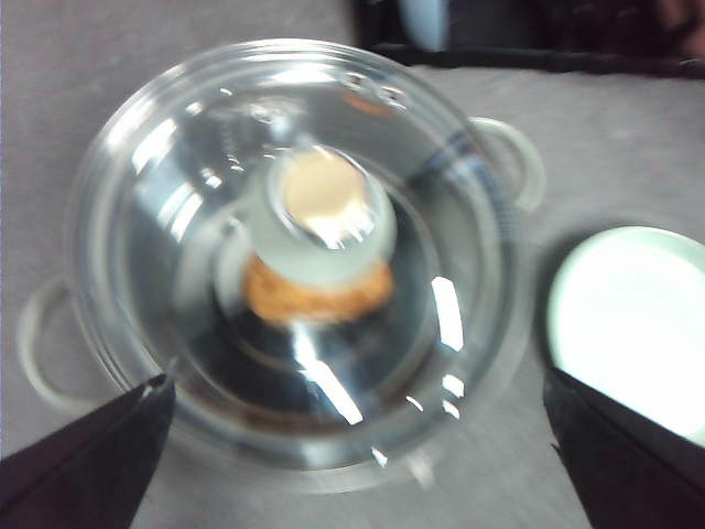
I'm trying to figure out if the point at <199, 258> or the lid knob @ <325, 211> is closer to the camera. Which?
The lid knob @ <325, 211>.

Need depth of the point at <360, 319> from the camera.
Approximately 36.9 cm.

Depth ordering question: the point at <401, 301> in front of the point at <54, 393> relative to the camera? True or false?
False.

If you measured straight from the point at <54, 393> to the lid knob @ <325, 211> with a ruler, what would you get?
Approximately 16.2 cm.

